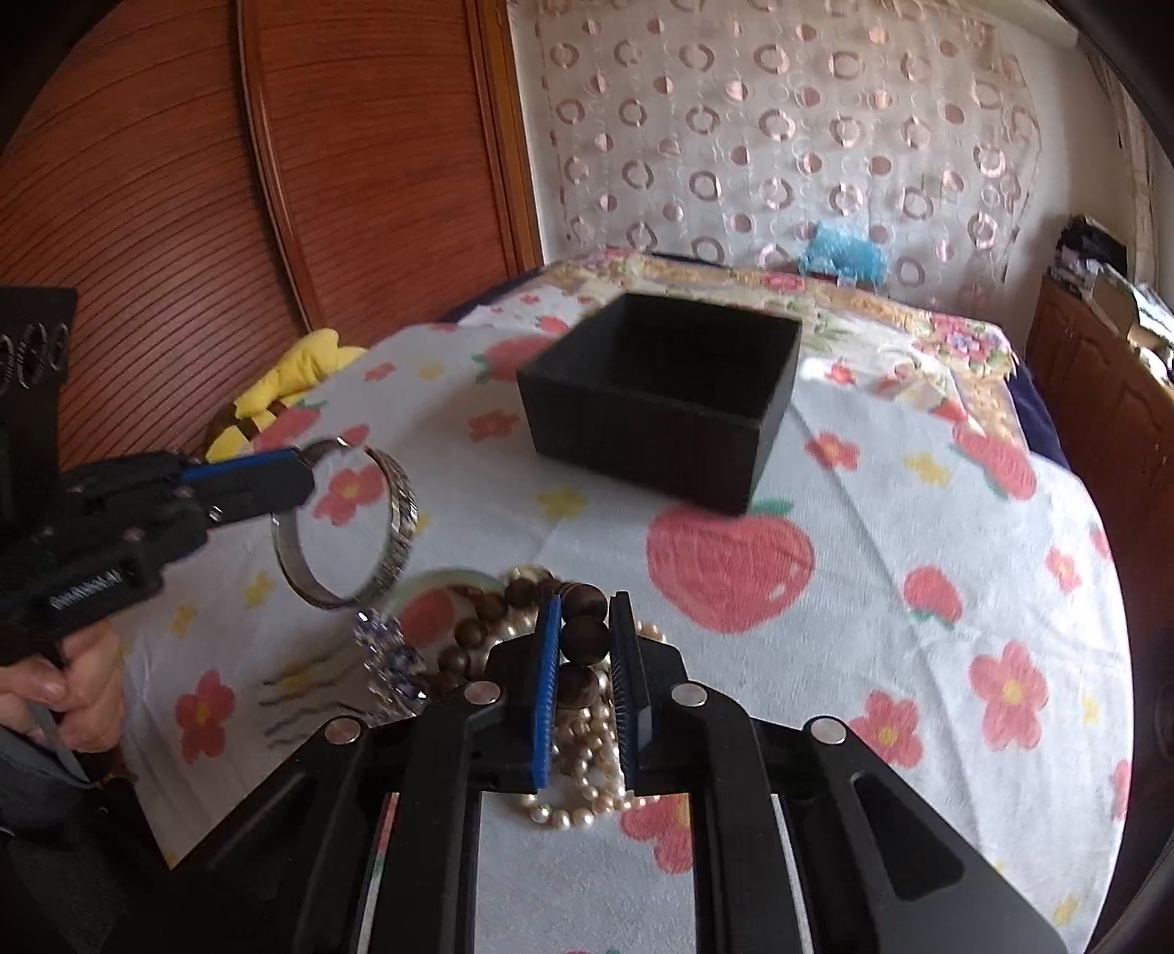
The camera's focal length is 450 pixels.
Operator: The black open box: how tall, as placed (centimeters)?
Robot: 5.7 centimetres
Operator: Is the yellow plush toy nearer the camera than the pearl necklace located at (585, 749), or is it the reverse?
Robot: The pearl necklace
